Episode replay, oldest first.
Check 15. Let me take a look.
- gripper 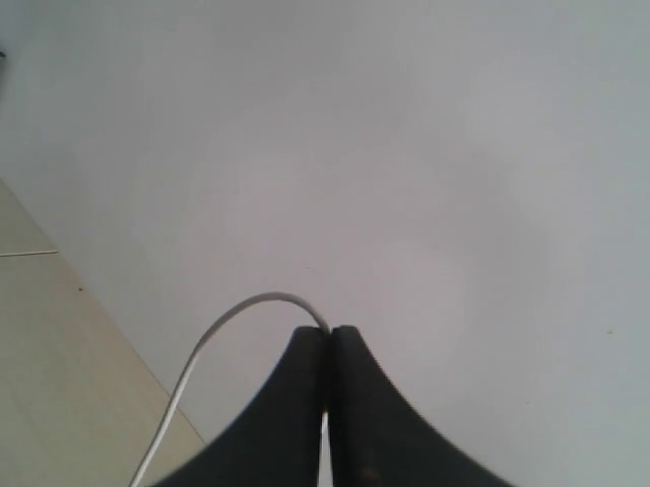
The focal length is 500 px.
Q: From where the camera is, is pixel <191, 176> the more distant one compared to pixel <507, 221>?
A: yes
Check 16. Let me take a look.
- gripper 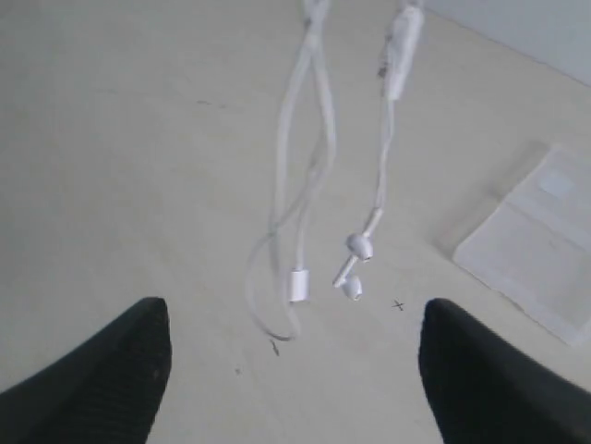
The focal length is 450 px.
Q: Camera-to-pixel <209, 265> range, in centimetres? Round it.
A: 40 cm
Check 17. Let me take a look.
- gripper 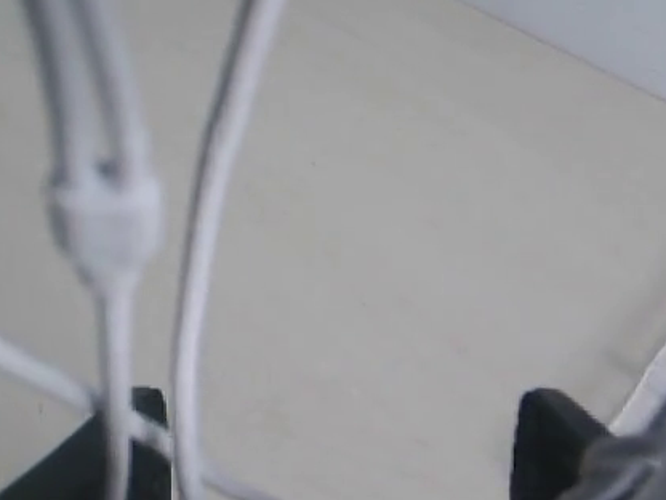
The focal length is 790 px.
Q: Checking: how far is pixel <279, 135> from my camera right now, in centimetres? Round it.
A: 53 cm
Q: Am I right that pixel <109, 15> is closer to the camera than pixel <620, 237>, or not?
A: no
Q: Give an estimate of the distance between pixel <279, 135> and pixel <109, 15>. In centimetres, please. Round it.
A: 18 cm
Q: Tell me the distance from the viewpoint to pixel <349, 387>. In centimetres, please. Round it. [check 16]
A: 34 cm
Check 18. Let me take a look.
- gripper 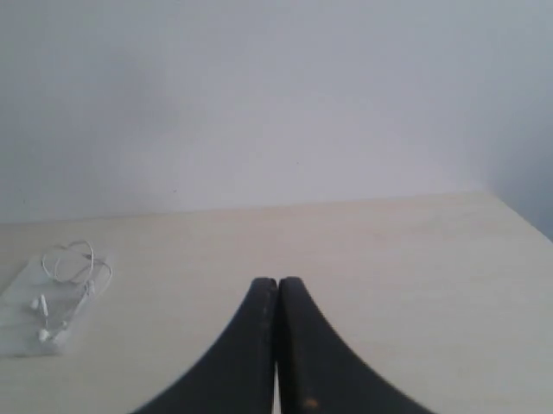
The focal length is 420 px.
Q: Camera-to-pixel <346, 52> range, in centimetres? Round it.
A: 60 cm
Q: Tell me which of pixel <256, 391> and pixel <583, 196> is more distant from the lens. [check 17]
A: pixel <583, 196>
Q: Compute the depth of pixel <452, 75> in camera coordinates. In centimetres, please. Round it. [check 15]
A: 56 cm
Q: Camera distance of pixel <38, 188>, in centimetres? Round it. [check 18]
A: 70 cm
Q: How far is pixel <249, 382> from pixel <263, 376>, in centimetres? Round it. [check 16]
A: 1 cm
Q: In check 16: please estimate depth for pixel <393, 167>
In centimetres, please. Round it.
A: 47 cm
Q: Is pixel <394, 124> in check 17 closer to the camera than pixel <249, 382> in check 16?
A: no
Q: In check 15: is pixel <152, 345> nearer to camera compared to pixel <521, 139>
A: no
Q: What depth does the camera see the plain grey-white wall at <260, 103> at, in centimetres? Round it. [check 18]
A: 64 cm
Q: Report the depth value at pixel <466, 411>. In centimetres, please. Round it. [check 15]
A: 57 cm
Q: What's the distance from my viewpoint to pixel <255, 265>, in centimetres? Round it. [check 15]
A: 74 cm
